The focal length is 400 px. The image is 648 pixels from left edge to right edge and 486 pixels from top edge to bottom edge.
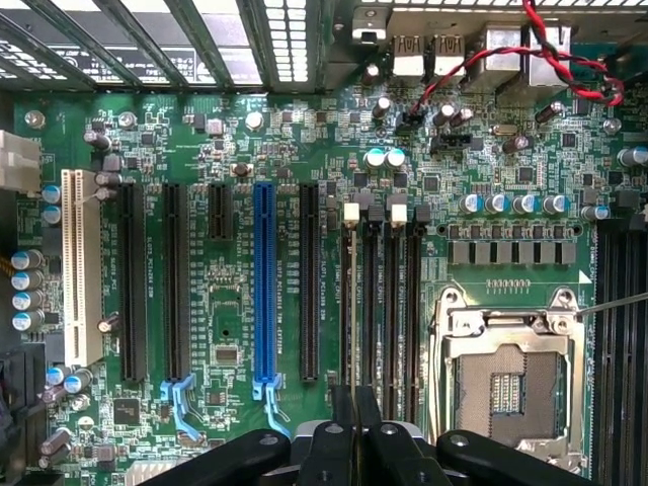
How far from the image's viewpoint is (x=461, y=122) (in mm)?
182

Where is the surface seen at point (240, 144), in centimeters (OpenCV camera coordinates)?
(-3.9, -4.8, 18.6)

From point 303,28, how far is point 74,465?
0.708 ft

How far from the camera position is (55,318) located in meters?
0.185

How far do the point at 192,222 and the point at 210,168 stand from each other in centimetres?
2.6

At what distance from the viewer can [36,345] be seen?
18.2 cm

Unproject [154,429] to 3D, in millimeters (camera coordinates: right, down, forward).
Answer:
(-81, 87, 189)

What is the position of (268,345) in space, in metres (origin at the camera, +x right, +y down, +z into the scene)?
(-0.025, 0.045, 0.183)

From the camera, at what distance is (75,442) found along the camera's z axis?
18.8cm

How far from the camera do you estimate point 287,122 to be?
0.187m

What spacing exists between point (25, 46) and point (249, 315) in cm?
13.5

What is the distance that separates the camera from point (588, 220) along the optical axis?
0.192 metres

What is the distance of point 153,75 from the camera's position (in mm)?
182

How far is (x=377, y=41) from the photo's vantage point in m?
0.163

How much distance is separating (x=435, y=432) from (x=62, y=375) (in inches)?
6.95

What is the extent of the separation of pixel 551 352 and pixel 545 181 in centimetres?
8.3

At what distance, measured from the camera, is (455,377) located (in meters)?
0.190

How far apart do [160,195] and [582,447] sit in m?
0.238
